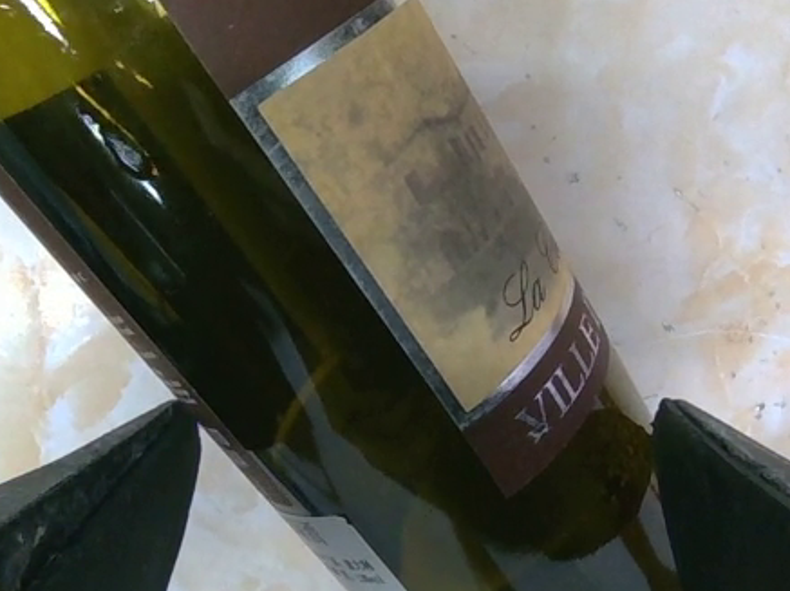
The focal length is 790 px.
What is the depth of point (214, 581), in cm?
20.2
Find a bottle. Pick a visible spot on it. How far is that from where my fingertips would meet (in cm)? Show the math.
Where the fingertips would meet: pixel (426, 420), depth ≈ 14.9 cm
Bottle: pixel (156, 31), depth ≈ 9.5 cm
Ahead = object depth - fingertip depth = 9.5 - 14.9 = -5.4 cm
Right of the fingertips ≈ -3.1 cm
Down from the fingertips ≈ -5.5 cm
Total distance = √(ahead² + right² + down²) = √((-5.4)² + (-3.1)² + (-5.5)²) = 8.3 cm
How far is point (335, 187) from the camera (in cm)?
10.7
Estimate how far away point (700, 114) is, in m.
0.196
